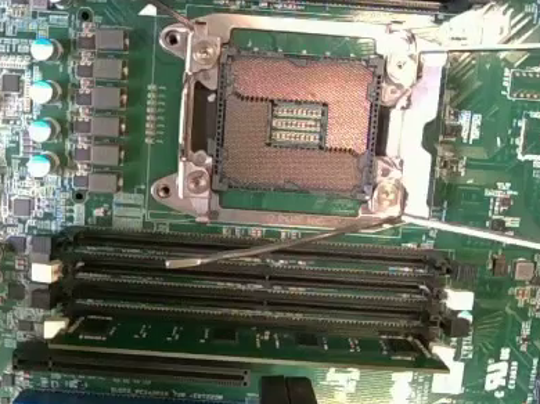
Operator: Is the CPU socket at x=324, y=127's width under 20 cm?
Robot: Yep
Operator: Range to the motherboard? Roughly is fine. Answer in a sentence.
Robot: In camera coordinates, the motherboard has a depth of 20 cm.
